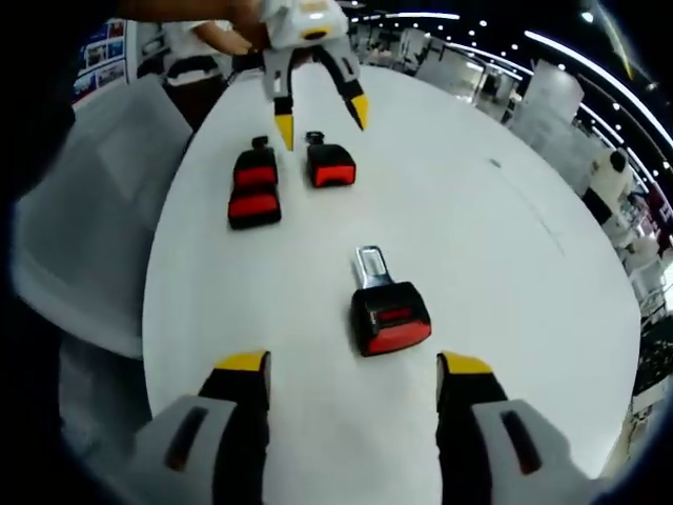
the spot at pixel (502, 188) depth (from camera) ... 324 mm
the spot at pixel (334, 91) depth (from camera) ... 560 mm
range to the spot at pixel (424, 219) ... 239 mm
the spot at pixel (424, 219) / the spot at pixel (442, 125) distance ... 421 mm
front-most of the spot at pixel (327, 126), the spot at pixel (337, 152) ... the spot at pixel (337, 152)
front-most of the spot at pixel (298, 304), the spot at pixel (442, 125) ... the spot at pixel (298, 304)
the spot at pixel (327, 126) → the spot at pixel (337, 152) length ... 162 mm
